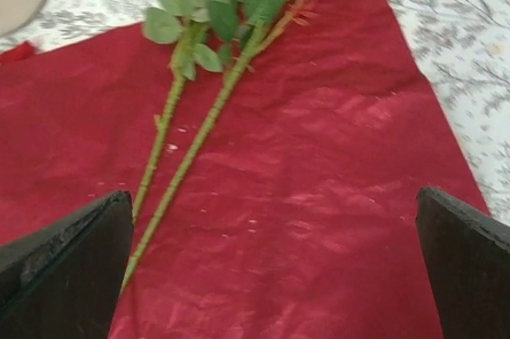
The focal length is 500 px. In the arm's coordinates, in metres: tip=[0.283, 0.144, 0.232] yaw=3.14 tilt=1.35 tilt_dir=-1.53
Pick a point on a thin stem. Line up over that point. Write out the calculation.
Thin stem: at (252, 48)
Where the gripper would land: (340, 308)
Gap right in the image: about -0.060 m
Gap up in the image: about 0.216 m
Image right, in the arm's axes = (cos(yaw), sin(yaw)) = (cos(3.14), sin(3.14)) = (-1.000, 0.002)
Image up, in the arm's axes = (-sin(yaw), cos(yaw)) = (-0.002, -1.000)
Move = gap right * image right + gap up * image up = -0.060 * (-1.000, 0.002) + 0.216 * (-0.002, -1.000) = (0.060, -0.216) m
Target = tip + move = (0.283, 0.144) + (0.060, -0.216) = (0.343, -0.072) m
Distance to move = sqrt(0.060^2 + (-0.216)^2) = 0.224 m
Already lined up (within 0.02 m)? 0.224 >= 0.02, so no
